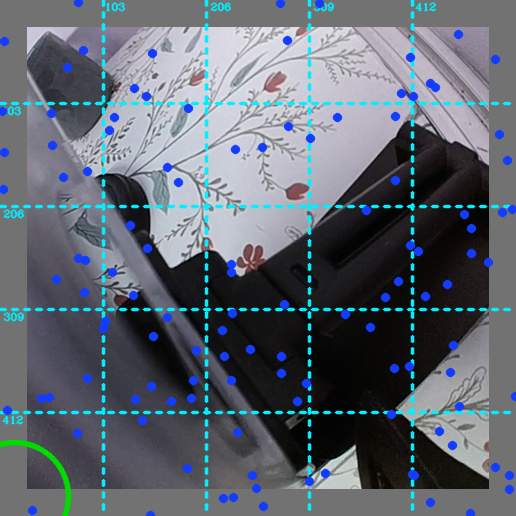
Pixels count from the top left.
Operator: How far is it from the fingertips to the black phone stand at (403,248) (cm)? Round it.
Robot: 6 cm
